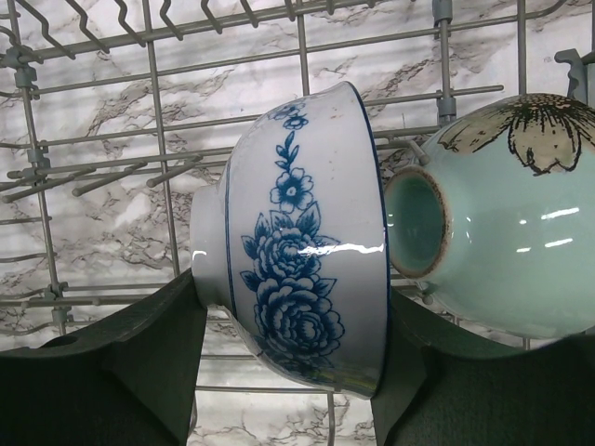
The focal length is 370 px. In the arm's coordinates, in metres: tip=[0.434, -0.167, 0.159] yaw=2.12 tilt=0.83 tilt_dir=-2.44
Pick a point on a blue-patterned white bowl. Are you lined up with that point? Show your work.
Blue-patterned white bowl: at (288, 234)
Spot straight below the gripper: (284, 273)
Error right in the picture ≈ 0.011 m
Error up in the picture ≈ 0.019 m
Picture right, in the arm's axes = (cos(yaw), sin(yaw)) = (cos(2.12), sin(2.12)) = (-0.522, 0.853)
Picture up, in the arm's axes = (-sin(yaw), cos(yaw)) = (-0.853, -0.522)
Move = error right × picture right + error up × picture up = 0.011 × (-0.522, 0.853) + 0.019 × (-0.853, -0.522) = (-0.022, -0.001) m
Target = tip + move = (0.434, -0.167) + (-0.022, -0.001) = (0.412, -0.168) m
Distance to move = √((-0.022)² + (-0.001)²) = 0.022 m
Lined up (within 0.02 m)? 0.022 ≥ 0.02, so no
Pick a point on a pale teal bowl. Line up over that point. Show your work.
Pale teal bowl: at (493, 222)
Spot straight below the gripper: (284, 273)
Error right in the picture ≈ 0.082 m
Error up in the picture ≈ 0.021 m
Picture right, in the arm's axes = (cos(yaw), sin(yaw)) = (cos(2.12), sin(2.12)) = (-0.522, 0.853)
Picture up, in the arm's axes = (-sin(yaw), cos(yaw)) = (-0.853, -0.522)
Move = error right × picture right + error up × picture up = 0.082 × (-0.522, 0.853) + 0.021 × (-0.853, -0.522) = (-0.061, 0.059) m
Target = tip + move = (0.434, -0.167) + (-0.061, 0.059) = (0.373, -0.108) m
Distance to move = √((-0.061)² + 0.059²) = 0.085 m
Lined up before moving (within 0.02 m)? 0.085 ≥ 0.02, so no
